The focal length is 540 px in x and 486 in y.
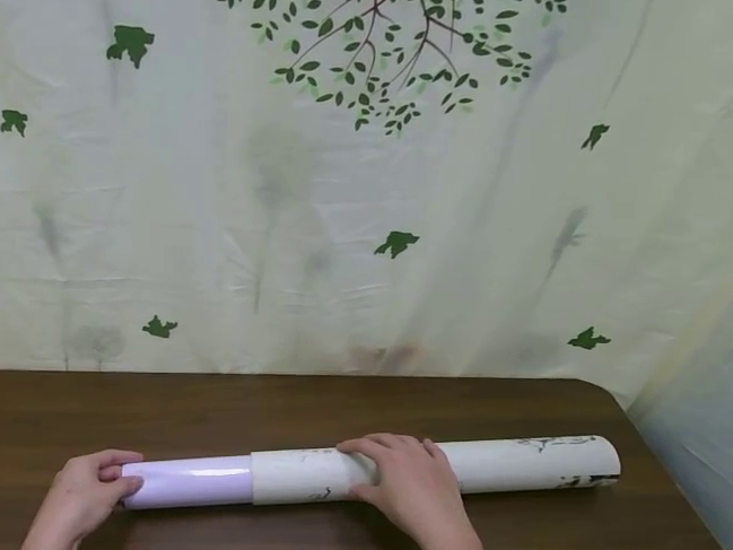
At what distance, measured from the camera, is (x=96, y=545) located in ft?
1.687

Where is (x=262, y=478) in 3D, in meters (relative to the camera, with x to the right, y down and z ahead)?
(-0.113, 0.250, 0.571)

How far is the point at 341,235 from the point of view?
0.659 m

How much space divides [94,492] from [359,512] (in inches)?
12.20

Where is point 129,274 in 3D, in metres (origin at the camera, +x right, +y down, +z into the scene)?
(-0.301, -0.003, 0.654)

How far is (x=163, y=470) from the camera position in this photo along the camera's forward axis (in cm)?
55.4

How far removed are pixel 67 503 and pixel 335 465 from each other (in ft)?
0.937

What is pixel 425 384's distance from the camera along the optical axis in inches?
32.95

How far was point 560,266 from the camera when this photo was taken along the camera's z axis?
2.456ft

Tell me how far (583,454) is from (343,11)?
578 millimetres

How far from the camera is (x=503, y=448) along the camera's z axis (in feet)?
2.145

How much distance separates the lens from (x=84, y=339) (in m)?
0.708

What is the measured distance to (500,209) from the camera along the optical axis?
2.246 feet

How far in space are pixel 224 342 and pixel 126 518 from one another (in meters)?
0.291

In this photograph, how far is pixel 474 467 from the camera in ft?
2.083

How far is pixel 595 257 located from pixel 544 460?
0.287m

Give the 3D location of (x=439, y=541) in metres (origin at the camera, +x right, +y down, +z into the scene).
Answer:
(0.063, 0.258, 0.473)

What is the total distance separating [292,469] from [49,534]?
0.259 metres
